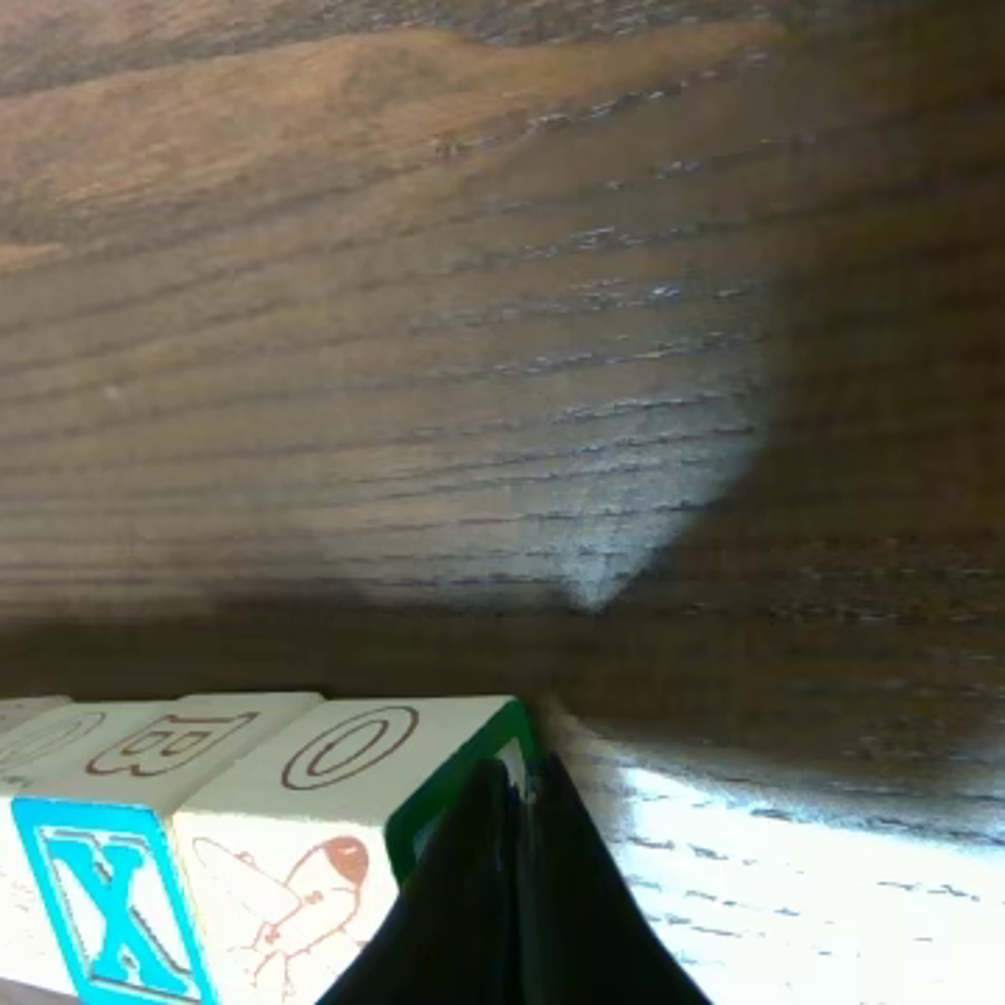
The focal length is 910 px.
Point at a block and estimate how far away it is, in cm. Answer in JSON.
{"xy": [300, 833], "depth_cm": 8.9}
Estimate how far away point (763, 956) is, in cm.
10.2
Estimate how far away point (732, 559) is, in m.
0.092
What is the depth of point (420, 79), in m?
0.096
